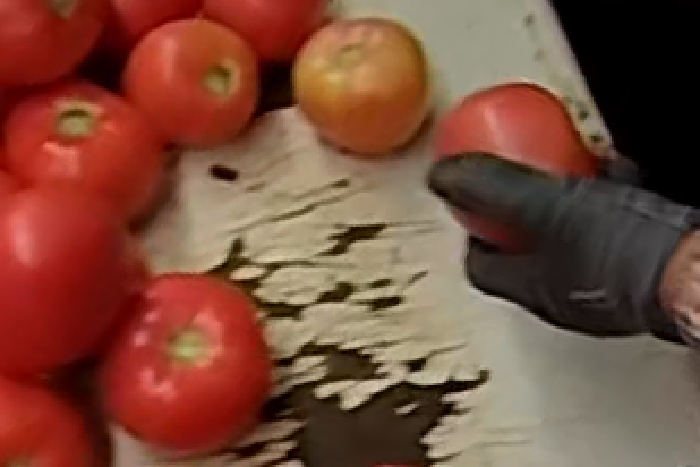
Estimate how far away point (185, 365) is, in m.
0.610
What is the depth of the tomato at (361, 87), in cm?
77.7
